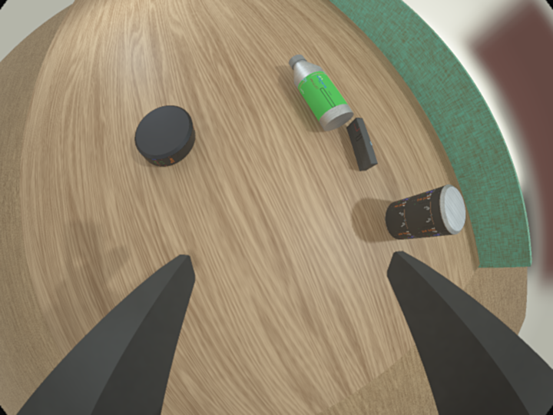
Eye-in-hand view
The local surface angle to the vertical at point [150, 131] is 90 degrees.
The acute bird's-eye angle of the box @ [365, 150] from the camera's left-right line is 79 degrees.
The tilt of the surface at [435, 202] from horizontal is 90 degrees.
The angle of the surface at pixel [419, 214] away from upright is 0 degrees.
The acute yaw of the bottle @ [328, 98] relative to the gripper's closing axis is 64 degrees.
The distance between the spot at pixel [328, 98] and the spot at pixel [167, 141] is 23.0 cm.
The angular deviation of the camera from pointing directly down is 15 degrees.
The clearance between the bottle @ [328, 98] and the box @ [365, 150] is 0.4 cm.
